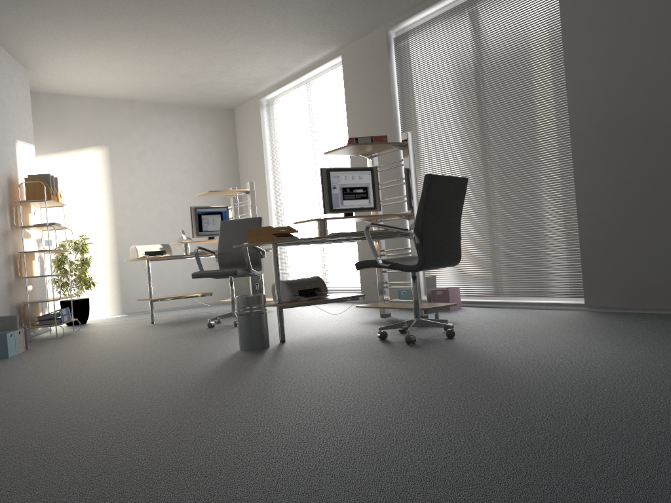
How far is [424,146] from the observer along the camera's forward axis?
234 inches

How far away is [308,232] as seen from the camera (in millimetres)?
7730

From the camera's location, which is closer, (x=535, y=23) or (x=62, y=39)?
(x=535, y=23)

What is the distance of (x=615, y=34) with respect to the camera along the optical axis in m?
4.22

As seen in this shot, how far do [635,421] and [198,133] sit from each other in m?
7.86

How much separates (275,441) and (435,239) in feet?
6.80

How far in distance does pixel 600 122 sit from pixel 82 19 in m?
4.65

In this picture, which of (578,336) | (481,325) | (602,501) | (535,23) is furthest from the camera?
(535,23)

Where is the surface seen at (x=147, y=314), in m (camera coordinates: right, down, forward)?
(-2.53, 0.85, 7.80)

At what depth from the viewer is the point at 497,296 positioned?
5313 millimetres

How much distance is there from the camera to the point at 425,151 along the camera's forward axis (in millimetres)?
5933

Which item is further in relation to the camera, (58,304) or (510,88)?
(58,304)

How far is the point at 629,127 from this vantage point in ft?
13.7

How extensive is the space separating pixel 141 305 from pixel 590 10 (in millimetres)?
6453

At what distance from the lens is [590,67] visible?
14.4 feet

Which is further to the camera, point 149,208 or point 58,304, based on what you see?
point 149,208

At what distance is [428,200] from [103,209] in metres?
5.67

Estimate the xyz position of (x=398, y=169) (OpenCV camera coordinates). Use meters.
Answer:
(0.67, -0.87, 6.18)

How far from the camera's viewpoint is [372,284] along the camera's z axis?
21.8 ft

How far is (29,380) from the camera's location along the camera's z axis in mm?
3486

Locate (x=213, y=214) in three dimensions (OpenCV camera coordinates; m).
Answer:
(-1.48, -0.45, 7.04)

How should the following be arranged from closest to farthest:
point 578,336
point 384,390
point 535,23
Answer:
point 384,390, point 578,336, point 535,23

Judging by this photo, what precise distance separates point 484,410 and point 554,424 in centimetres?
27
